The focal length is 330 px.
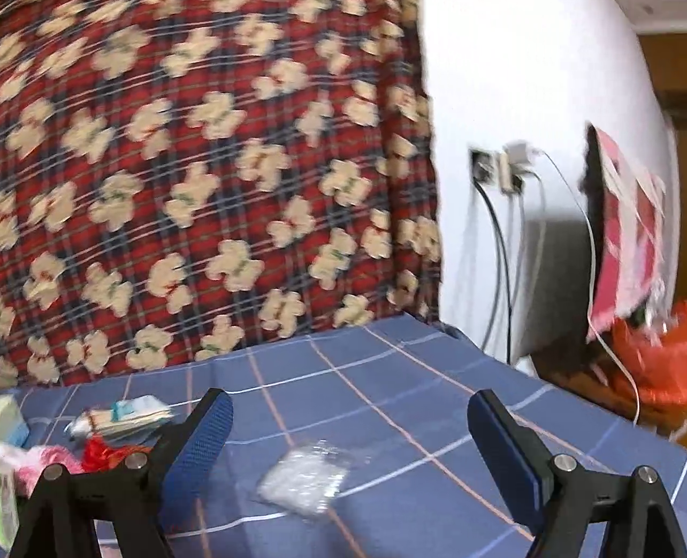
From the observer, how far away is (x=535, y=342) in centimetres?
76.6

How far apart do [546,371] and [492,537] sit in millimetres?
710

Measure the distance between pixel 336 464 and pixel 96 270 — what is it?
0.379 metres

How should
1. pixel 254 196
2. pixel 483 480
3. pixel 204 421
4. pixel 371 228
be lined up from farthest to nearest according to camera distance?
pixel 371 228
pixel 254 196
pixel 483 480
pixel 204 421

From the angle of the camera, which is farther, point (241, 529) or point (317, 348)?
point (317, 348)

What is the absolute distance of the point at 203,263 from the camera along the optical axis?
1.365 feet

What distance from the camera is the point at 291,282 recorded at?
0.473m

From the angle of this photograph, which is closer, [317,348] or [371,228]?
[317,348]

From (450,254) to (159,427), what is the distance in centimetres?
55.4

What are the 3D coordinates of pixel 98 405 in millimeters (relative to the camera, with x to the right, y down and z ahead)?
(-298, 146, 294)

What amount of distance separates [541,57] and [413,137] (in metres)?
0.627

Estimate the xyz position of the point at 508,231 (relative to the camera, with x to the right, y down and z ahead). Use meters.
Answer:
(0.365, -0.109, 0.661)

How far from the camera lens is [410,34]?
1.438ft

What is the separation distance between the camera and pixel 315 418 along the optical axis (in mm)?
292

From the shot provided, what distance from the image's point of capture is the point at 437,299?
1.877 feet

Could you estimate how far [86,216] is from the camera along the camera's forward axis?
322mm

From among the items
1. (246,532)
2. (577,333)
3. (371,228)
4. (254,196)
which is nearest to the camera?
(246,532)

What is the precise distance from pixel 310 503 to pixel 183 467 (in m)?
0.145

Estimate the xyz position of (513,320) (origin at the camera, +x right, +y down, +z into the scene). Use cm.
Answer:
(40.8, 9.4, 71.0)

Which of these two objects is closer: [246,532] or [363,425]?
[246,532]

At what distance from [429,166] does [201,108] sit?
358 millimetres

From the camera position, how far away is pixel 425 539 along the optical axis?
15.0 cm

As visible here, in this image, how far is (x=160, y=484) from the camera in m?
0.058
